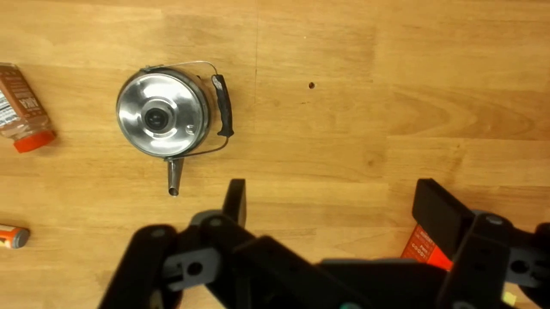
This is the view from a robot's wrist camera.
Let me know the depth of the black knob at (155, 115). about 34.4cm
what is distance of the lid at (35, 140) to the camera about 39.5cm
Tell me if the black knob at (155, 115) is wider than 4cm. Yes or no? no
